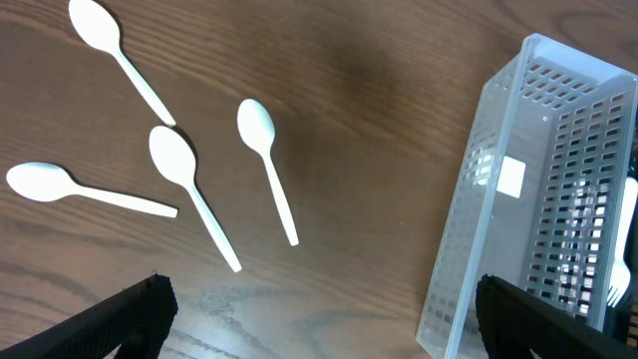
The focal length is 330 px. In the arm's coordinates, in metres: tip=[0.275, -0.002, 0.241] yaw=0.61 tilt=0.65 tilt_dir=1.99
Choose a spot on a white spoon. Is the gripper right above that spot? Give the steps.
White spoon: pixel (171, 153)
Going straight down, the gripper lands at: (284, 255)
Error right in the image: about -0.120 m
Error up in the image: about 0.103 m
Image right, in the arm's axes = (cos(yaw), sin(yaw)) = (cos(0.61), sin(0.61)) = (0.820, 0.573)
Image up, in the arm's axes = (-sin(yaw), cos(yaw)) = (-0.573, 0.820)
Move = error right * image right + error up * image up = -0.120 * (0.820, 0.573) + 0.103 * (-0.573, 0.820) = (-0.157, 0.016) m
Goal = tip + move = (0.275, -0.002) + (-0.157, 0.016) = (0.118, 0.014) m
Distance to move = sqrt((-0.157)^2 + 0.016^2) = 0.158 m
Lined up (within 0.02 m)? 0.158 >= 0.02, so no
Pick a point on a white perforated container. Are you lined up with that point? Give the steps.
White perforated container: pixel (530, 230)
Going straight down, the gripper lands at: (284, 255)
Error right in the image: about 0.289 m
Error up in the image: about 0.028 m
Image right, in the arm's axes = (cos(yaw), sin(yaw)) = (cos(0.61), sin(0.61)) = (0.820, 0.573)
Image up, in the arm's axes = (-sin(yaw), cos(yaw)) = (-0.573, 0.820)
Move = error right * image right + error up * image up = 0.289 * (0.820, 0.573) + 0.028 * (-0.573, 0.820) = (0.221, 0.189) m
Goal = tip + move = (0.275, -0.002) + (0.221, 0.189) = (0.496, 0.187) m
Distance to move = sqrt(0.221^2 + 0.189^2) = 0.291 m
Lined up (within 0.02 m)? 0.291 >= 0.02, so no
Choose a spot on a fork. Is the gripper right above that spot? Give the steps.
Fork: pixel (621, 274)
Going straight down, the gripper lands at: (284, 255)
Error right in the image: about 0.385 m
Error up in the image: about -0.022 m
Image right, in the arm's axes = (cos(yaw), sin(yaw)) = (cos(0.61), sin(0.61)) = (0.820, 0.573)
Image up, in the arm's axes = (-sin(yaw), cos(yaw)) = (-0.573, 0.820)
Move = error right * image right + error up * image up = 0.385 * (0.820, 0.573) + (-0.022) * (-0.573, 0.820) = (0.328, 0.203) m
Goal = tip + move = (0.275, -0.002) + (0.328, 0.203) = (0.603, 0.201) m
Distance to move = sqrt(0.328^2 + 0.203^2) = 0.386 m
Lined up (within 0.02 m)? 0.386 >= 0.02, so no
